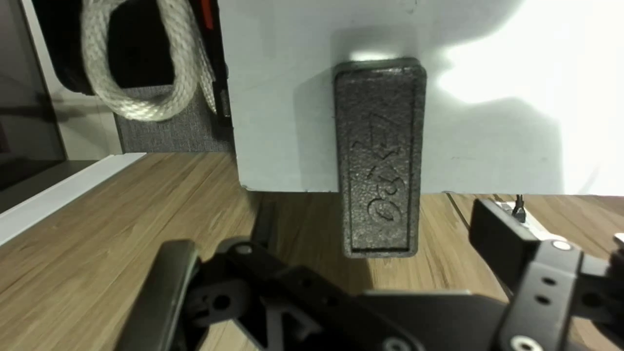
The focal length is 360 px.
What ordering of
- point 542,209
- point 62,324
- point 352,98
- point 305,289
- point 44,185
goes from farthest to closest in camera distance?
point 44,185 → point 542,209 → point 62,324 → point 352,98 → point 305,289

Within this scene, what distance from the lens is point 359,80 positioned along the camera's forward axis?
7.67 inches

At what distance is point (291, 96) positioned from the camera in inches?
9.13

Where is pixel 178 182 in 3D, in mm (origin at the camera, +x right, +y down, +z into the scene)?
(-373, 18, 1002)

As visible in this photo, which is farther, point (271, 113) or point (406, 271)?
point (406, 271)

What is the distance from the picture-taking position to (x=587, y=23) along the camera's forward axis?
0.648ft

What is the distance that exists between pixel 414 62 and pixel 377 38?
27mm

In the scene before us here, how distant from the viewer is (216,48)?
0.259m

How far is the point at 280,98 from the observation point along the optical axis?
233 mm

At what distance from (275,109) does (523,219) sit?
627 millimetres

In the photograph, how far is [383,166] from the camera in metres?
0.216

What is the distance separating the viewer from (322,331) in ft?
0.255

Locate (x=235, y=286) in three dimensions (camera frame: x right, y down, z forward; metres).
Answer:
(-0.024, 0.035, 0.112)

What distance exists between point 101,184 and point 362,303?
3.676 feet

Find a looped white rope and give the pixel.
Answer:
(142, 109)

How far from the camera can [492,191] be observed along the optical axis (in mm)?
240

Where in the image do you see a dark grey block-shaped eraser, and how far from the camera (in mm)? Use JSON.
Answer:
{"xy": [380, 156], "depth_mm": 213}

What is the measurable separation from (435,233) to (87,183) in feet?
3.126

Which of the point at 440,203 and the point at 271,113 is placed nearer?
the point at 271,113
